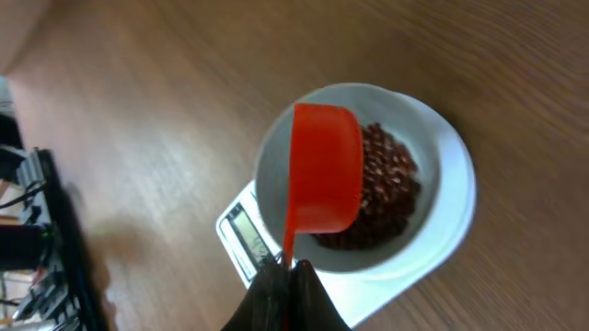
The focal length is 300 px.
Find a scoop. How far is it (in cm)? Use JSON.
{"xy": [326, 136], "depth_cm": 10.4}
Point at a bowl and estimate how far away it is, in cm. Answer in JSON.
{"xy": [377, 106], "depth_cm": 20.0}
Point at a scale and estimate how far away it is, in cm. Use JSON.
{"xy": [361, 295], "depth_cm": 22.3}
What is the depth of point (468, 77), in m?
0.242
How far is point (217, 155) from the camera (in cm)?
34.9
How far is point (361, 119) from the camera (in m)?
0.222
